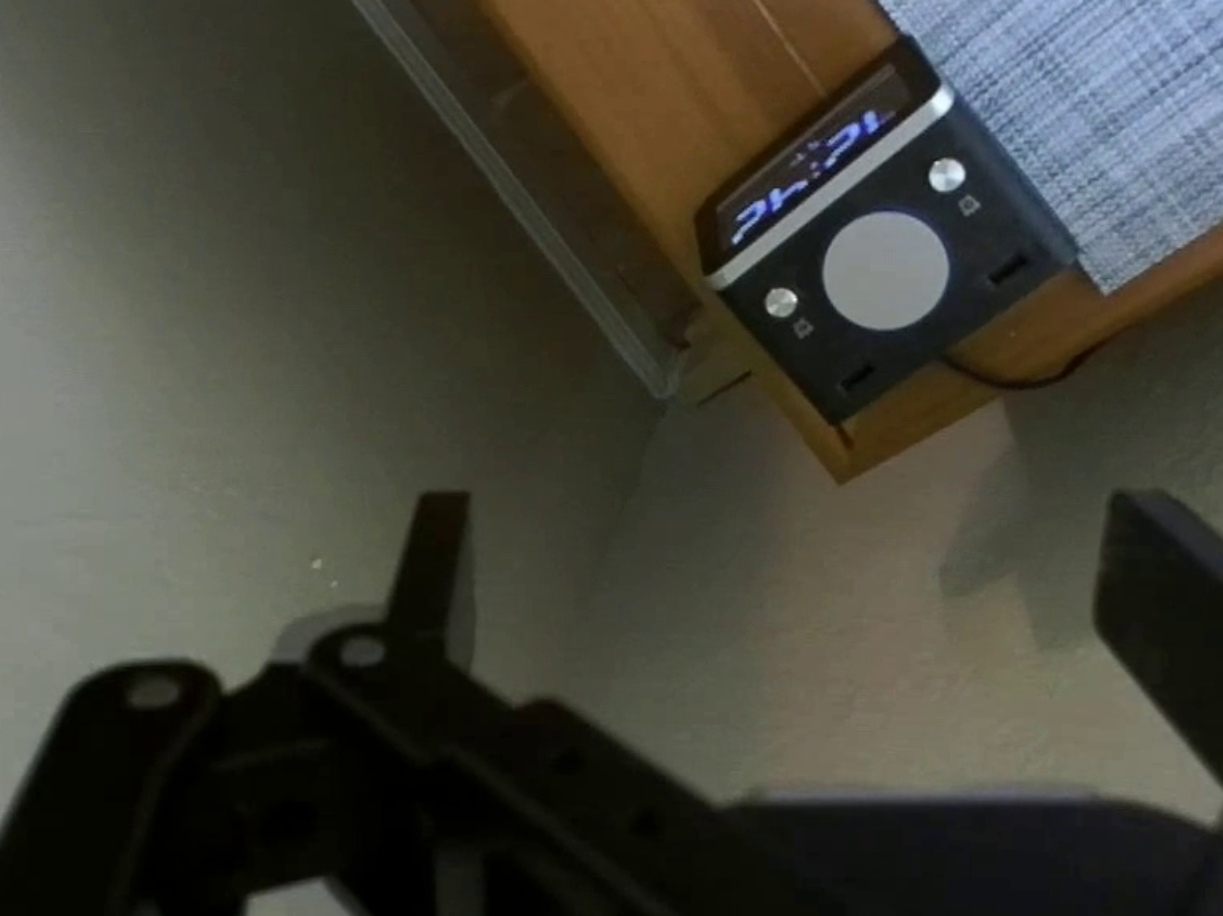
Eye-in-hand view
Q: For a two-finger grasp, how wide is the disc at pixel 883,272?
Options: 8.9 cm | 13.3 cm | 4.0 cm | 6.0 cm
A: 4.0 cm
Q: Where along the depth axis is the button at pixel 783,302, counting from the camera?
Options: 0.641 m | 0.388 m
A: 0.388 m
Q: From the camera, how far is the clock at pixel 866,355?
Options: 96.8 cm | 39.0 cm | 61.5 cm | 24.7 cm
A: 39.0 cm
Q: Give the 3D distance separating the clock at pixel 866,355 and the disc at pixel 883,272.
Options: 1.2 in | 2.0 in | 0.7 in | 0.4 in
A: 1.2 in
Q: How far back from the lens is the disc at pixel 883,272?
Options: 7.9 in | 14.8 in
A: 14.8 in
